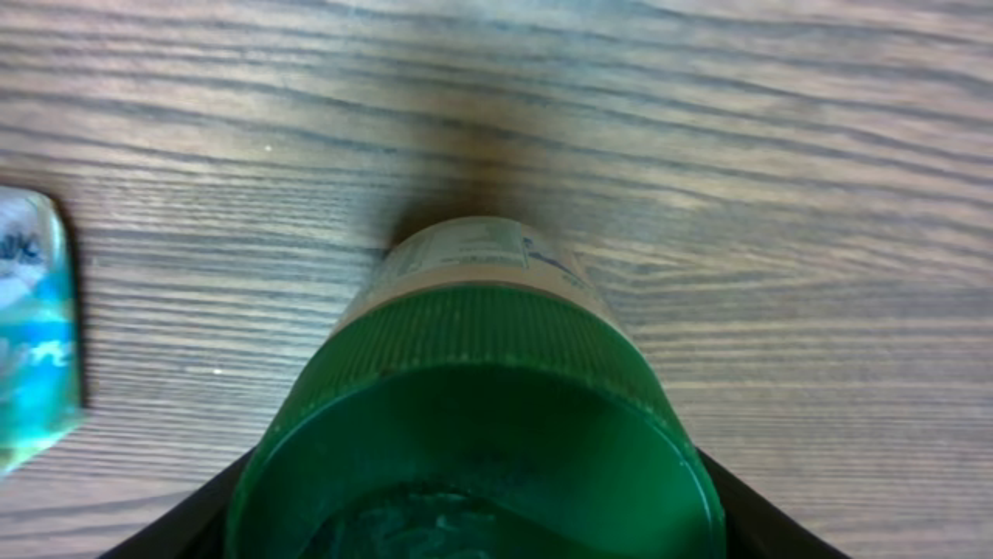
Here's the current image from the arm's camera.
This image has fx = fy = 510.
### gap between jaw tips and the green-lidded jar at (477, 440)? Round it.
~0.03 m

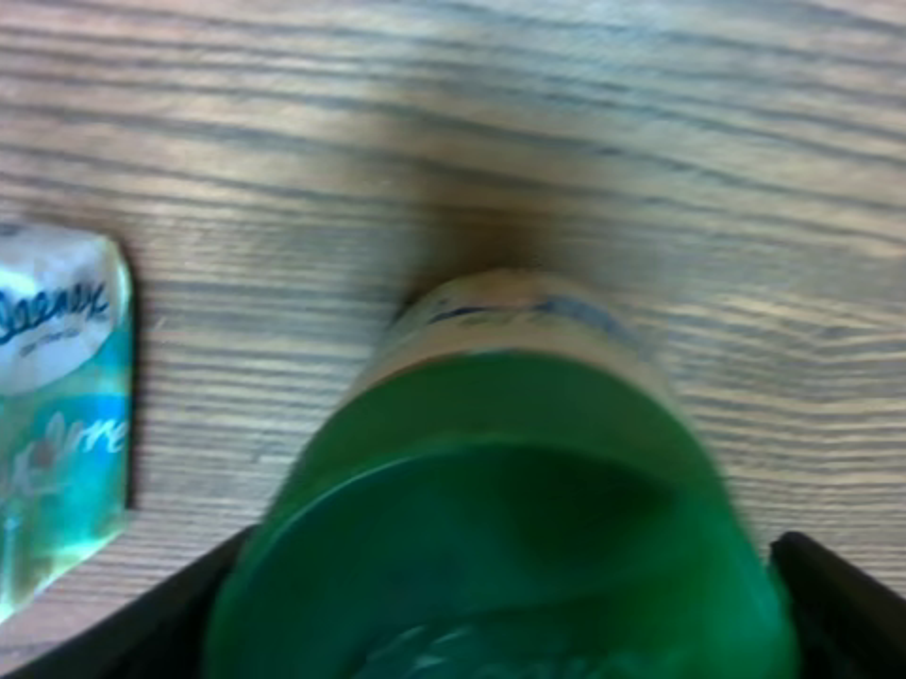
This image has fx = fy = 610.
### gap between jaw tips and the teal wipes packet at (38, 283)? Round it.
~0.10 m

